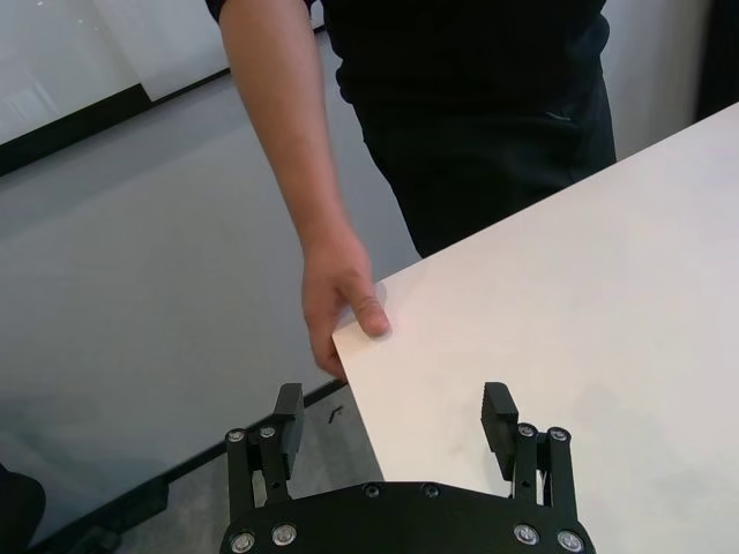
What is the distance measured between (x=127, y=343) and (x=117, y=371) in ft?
0.305

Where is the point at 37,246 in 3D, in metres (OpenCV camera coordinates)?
(-0.782, -0.084, 1.075)

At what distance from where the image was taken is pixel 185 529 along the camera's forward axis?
1282mm

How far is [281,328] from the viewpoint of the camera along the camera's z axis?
4.541 ft

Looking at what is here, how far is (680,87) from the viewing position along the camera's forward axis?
1488 mm

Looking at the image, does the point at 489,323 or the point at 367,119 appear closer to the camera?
the point at 489,323

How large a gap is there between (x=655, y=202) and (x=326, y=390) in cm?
128.7

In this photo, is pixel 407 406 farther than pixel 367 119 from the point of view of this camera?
No

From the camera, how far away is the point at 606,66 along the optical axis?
1.368 metres

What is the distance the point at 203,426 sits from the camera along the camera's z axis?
1.436 m

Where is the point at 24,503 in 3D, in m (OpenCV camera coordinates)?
(-0.731, 0.479, 0.969)

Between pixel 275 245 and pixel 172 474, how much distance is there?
2.748ft

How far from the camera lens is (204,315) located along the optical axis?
1.286 meters

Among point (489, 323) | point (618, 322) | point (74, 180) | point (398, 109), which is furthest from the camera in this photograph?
point (74, 180)

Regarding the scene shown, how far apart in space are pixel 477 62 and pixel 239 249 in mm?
913

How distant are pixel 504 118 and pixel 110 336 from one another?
1.153 meters

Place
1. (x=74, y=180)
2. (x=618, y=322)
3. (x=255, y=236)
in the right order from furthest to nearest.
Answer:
(x=255, y=236) > (x=74, y=180) > (x=618, y=322)

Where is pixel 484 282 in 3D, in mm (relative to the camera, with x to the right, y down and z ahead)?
(97, 0, 365)

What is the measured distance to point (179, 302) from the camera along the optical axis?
4.086ft

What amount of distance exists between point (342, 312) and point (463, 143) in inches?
10.32

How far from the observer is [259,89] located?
38.1 cm

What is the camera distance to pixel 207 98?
1.068 m
